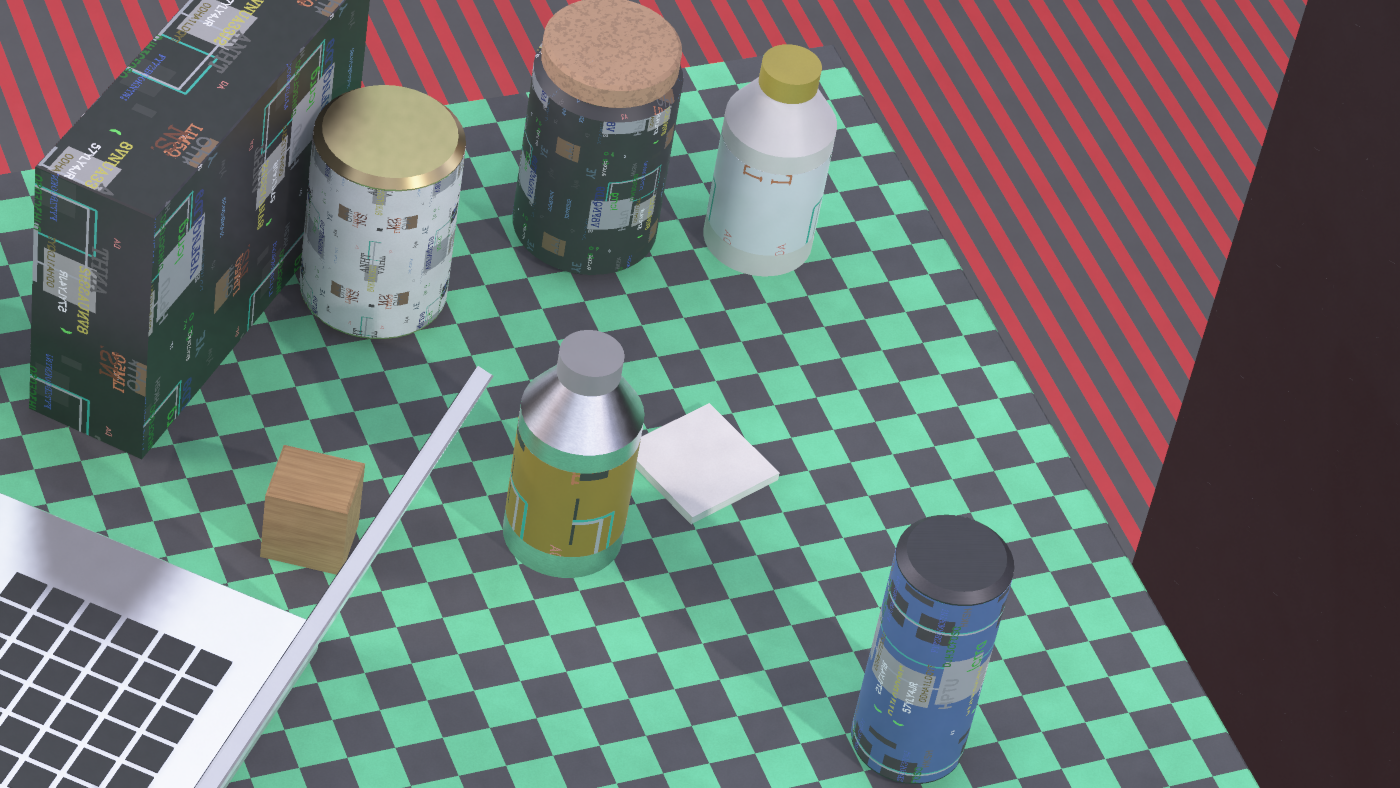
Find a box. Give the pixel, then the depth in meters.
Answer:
(179, 209), 1.903 meters

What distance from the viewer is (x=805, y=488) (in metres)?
2.038

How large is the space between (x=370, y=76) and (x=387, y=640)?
1.725m

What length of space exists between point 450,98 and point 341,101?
5.199 ft

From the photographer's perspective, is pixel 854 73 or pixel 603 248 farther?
pixel 854 73

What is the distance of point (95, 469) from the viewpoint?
1.985 meters

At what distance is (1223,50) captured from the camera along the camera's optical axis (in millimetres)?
3787

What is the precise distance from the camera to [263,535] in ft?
6.390

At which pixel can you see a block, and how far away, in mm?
[312,509], 1929 mm

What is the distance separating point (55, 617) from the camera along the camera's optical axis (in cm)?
190.1

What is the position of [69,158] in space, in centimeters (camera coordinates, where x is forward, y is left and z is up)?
(189.7, 28.7, 10.7)

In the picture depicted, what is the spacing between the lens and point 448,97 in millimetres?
3604

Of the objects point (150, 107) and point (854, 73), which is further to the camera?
point (854, 73)

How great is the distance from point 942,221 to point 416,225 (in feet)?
5.262

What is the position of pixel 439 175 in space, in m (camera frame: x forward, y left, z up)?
(2.001, 0.125, 0.105)

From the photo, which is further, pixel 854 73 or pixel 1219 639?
pixel 854 73

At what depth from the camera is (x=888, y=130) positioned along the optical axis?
3.651 m

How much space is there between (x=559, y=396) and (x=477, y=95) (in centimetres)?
172.2

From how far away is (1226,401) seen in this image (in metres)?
2.591
